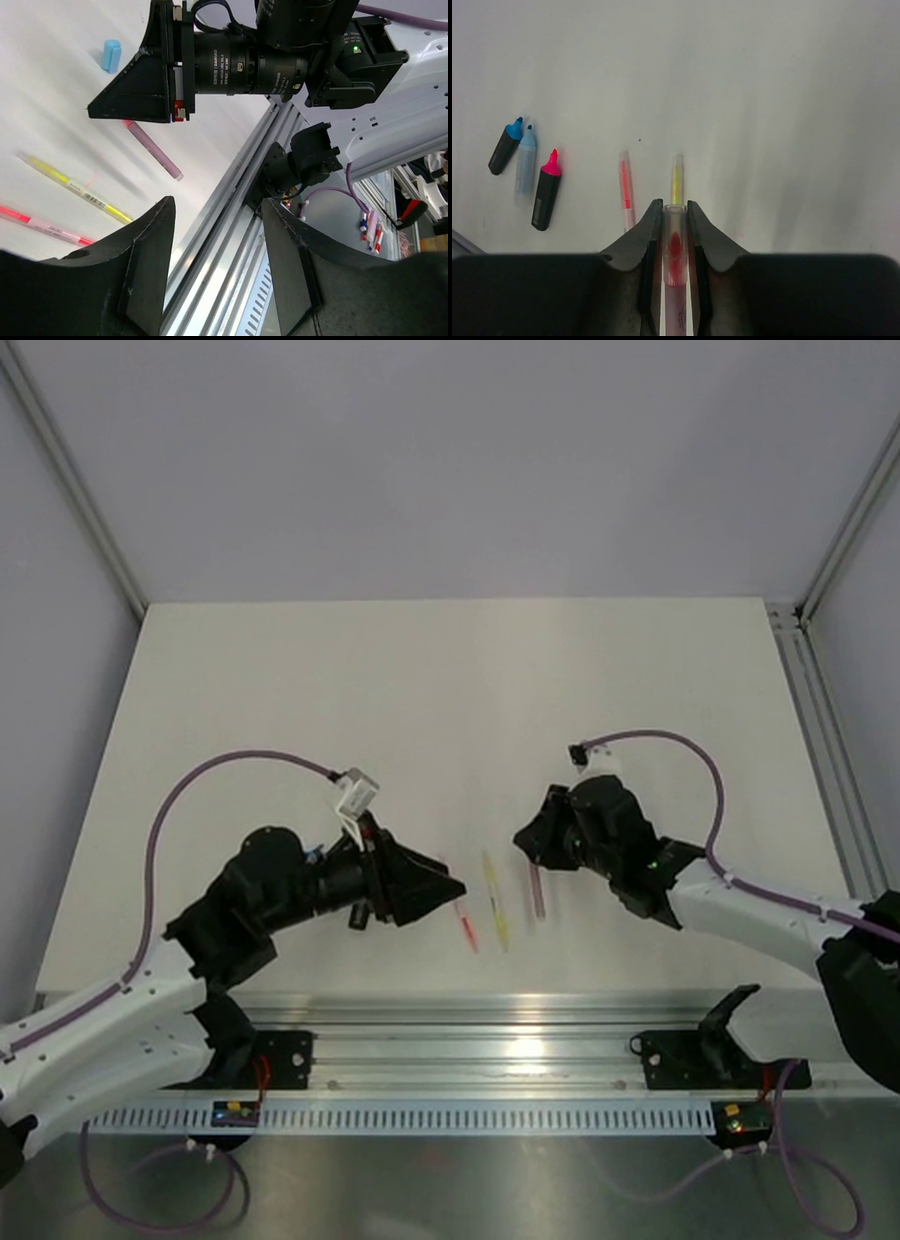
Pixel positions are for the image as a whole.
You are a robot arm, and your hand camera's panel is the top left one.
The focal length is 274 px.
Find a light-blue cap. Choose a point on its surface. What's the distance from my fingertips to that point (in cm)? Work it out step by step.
Where the fingertips would meet: pixel (221, 206), depth ≈ 14.9 cm
Light-blue cap: pixel (111, 55), depth ≈ 37.8 cm
Forward = object depth - fingertip depth = 37.8 - 14.9 = 22.9 cm
Right of the fingertips ≈ -15.7 cm
Down from the fingertips ≈ -18.0 cm
Straight-line distance = sqrt(forward^2 + right^2 + down^2) = sqrt(22.9^2 + (-15.7)^2 + (-18.0)^2) = 33.1 cm
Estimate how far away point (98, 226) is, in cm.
30.1
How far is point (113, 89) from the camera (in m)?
0.251
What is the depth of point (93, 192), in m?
0.311
